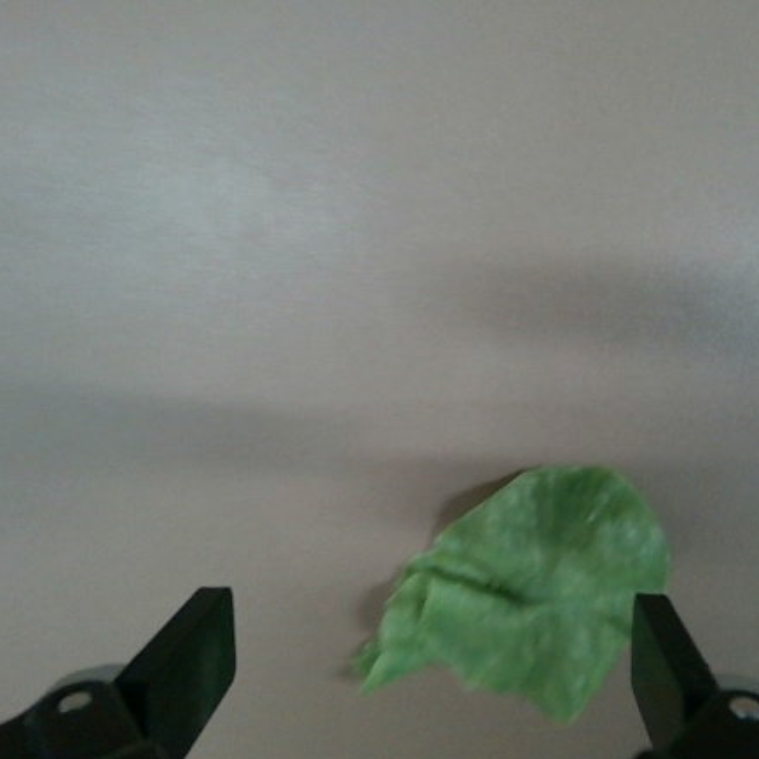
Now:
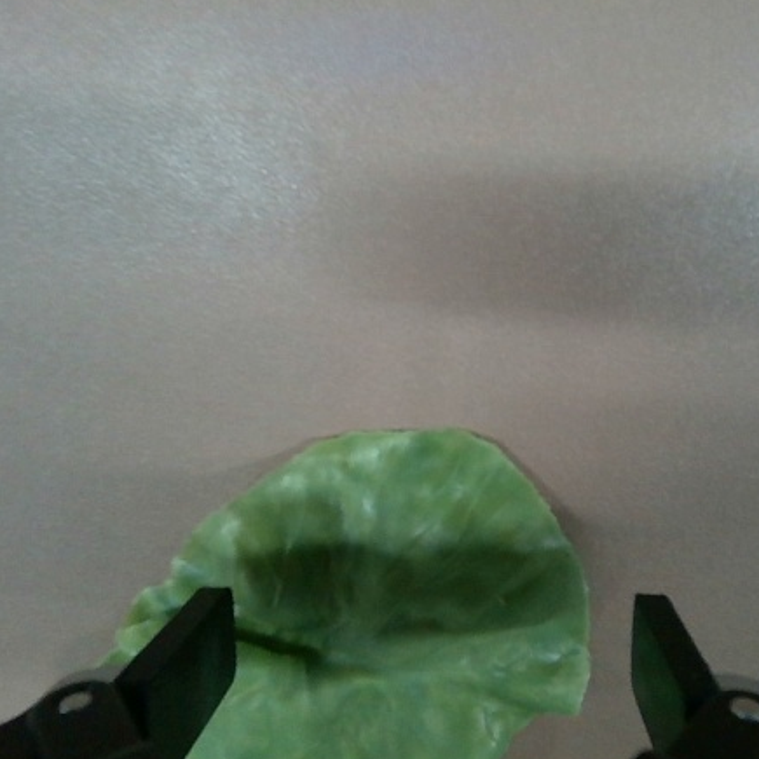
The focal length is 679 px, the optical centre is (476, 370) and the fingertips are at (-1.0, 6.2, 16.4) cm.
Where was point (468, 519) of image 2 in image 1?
[608, 515]
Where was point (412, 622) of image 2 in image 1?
[574, 573]
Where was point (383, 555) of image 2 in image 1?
[559, 535]
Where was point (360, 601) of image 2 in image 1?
[547, 558]
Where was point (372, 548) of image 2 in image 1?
[553, 531]
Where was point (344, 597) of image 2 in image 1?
[537, 559]
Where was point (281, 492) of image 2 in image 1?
[505, 500]
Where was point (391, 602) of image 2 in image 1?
[564, 559]
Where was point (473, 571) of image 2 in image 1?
[608, 545]
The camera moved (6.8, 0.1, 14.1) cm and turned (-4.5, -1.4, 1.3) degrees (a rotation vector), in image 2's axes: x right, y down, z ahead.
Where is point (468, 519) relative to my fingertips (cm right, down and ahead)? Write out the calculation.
In image 1: (608, 515)
Lens distortion: small
With the camera's turn undone = (608, 515) rotated by (4.5, 1.4, -1.3) degrees = (626, 457)
Disparity in x = 626 - 468 = 158 px
Pixels from centre = 626 - 476 = 150 px
Depth = (focal length * move right - pixels from centre * move ahead) / disparity = (679 * 6.8 - 150 * 14.1) / 158 = (4617.2 - 2115) / 158 = 2502.2 / 158 = 15.8 cm
Right of the camera = (x - centre x) * depth / focal length = (468 - 476) * 15.8 / 679 = -0.2 cm
Down from the camera = (y - centre y) * depth / focal length = (519 - 370) * 15.8 / 679 = 3.5 cm
Offset = (right, down, depth) - fingertips = (-0.2, 3.5, 15.8) - (-1.0, 6.2, 16.4) = (0.8, -2.7, -0.6) cm
Between the fingers? no
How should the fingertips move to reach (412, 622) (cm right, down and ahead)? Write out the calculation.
In image 1: (574, 573)
Lens distortion: small
With the camera's turn undone = (574, 573) rotated by (4.5, 1.4, -1.3) degrees = (593, 514)
Disparity in x = 593 - 412 = 181 px
Pixels from centre = 593 - 476 = 117 px
Depth = (focal length * move right - pixels from centre * move ahead) / disparity = (679 * 6.8 - 117 * 14.1) / 181 = (4617.2 - 1649.7) / 181 = 2967.5 / 181 = 16.4 cm
Right of the camera = (x - centre x) * depth / focal length = (412 - 476) * 16.4 / 679 = -1.5 cm
Down from the camera = (y - centre y) * depth / focal length = (622 - 370) * 16.4 / 679 = 6.1 cm
Offset = (right, down, depth) - fingertips = (-1.5, 6.1, 16.4) - (-1.0, 6.2, 16.4) = (-0.5, -0.1, 0.0) cm
Between the fingers? yes
